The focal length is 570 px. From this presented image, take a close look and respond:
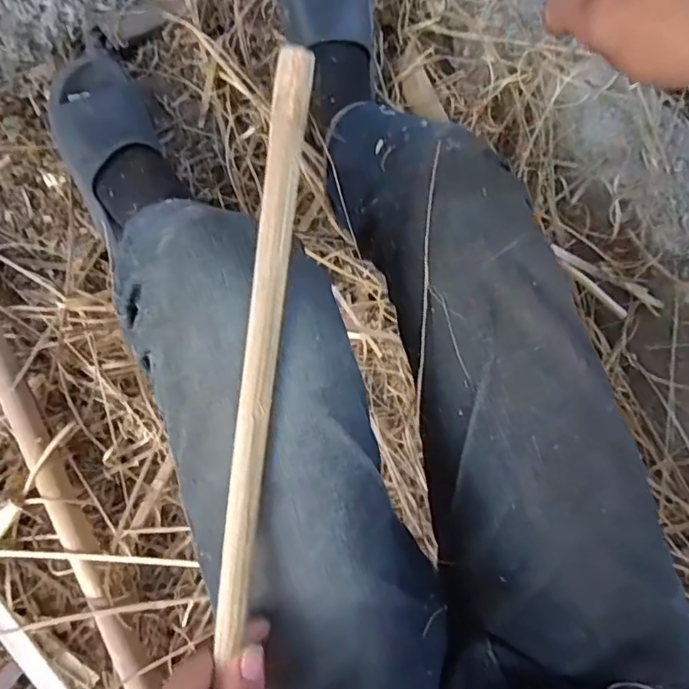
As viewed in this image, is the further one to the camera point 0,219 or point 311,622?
point 0,219

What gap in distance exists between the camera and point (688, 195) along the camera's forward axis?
2.523ft

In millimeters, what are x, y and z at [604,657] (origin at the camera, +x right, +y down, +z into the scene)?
(183, 220, 397)

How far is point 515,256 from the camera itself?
0.34 meters

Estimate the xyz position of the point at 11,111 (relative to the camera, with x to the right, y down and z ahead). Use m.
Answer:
(-0.451, -0.315, 0.769)

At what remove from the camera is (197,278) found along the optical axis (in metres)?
0.28

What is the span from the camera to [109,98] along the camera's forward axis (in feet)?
2.38

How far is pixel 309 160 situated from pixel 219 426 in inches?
23.44

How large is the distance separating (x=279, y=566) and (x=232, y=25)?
2.631ft

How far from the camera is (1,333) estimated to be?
715 mm

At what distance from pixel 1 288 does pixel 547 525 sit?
73.2cm

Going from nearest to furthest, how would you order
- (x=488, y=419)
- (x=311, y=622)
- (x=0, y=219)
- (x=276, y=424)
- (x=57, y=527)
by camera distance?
(x=276, y=424)
(x=311, y=622)
(x=488, y=419)
(x=57, y=527)
(x=0, y=219)

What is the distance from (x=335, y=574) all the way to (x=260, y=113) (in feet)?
2.20

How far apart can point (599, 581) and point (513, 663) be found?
0.11 m

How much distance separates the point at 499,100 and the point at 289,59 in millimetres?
650

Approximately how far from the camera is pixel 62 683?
0.66m

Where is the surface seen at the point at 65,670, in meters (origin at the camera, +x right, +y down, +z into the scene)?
(-0.350, 0.409, 0.697)

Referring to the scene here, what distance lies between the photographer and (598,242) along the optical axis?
2.538 ft

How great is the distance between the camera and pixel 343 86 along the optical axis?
75.3cm

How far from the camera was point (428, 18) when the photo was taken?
811 mm

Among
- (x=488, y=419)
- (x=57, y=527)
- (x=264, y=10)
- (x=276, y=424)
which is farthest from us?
(x=264, y=10)

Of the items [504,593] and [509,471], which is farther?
[504,593]

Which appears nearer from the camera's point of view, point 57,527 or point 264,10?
point 57,527
